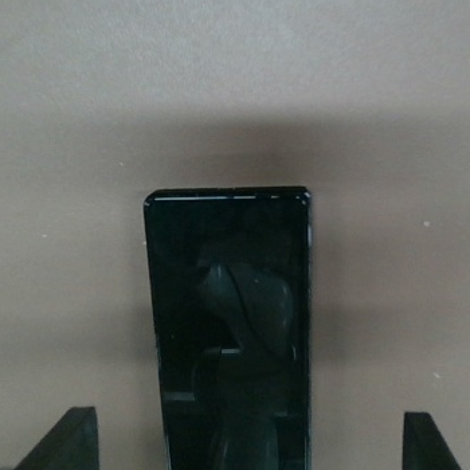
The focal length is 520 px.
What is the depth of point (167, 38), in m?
0.207
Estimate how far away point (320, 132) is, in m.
0.221
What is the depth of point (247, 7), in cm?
20.4
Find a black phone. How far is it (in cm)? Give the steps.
Position in the image: (227, 249)
Opposite edges: (158, 342), (308, 340)
Span in pixels = sqrt((308 - 158)**2 + (342 - 340)**2) = 150 px
Actual span ~ 6.7 cm
Distance from the camera = focal length * actual span / span in pixels = 520 * 6.7 / 150 = 23.2 cm
